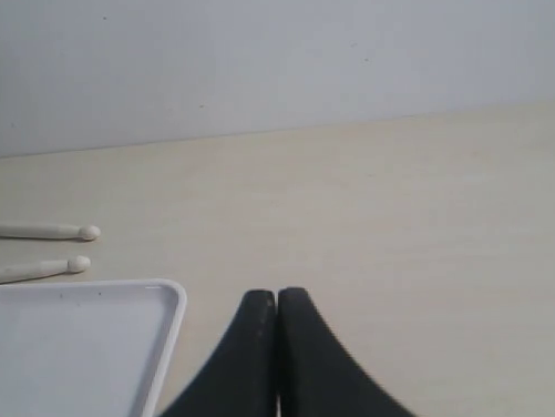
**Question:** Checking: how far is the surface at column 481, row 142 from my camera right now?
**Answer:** 63.0 cm.

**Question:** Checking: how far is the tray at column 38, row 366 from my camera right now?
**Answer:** 39.3 cm.

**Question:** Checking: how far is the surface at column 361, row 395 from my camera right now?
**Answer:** 7.8 cm.

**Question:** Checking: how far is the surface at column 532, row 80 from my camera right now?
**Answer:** 67.4 cm.

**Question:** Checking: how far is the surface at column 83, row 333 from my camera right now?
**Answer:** 41.8 cm.

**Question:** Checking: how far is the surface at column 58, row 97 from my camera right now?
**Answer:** 68.2 cm.

